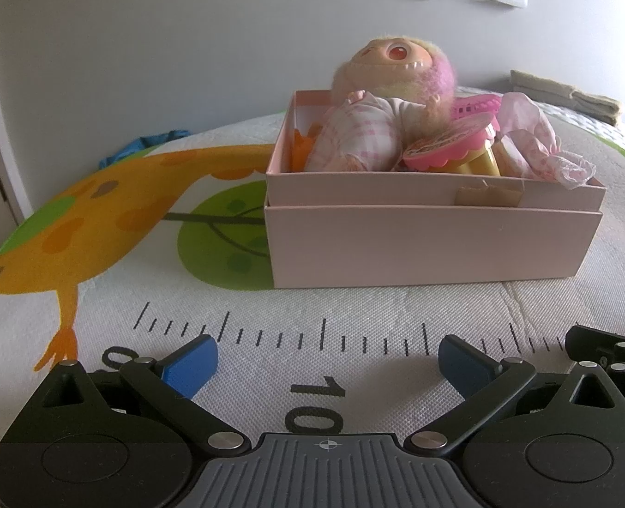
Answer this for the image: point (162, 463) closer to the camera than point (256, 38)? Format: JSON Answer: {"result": true}
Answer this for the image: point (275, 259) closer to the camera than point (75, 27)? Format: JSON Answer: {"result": true}
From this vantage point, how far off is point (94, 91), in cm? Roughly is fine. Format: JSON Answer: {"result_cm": 87}
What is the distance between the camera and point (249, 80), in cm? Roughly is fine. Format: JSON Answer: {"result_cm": 92}
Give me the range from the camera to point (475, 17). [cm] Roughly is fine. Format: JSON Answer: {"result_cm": 81}
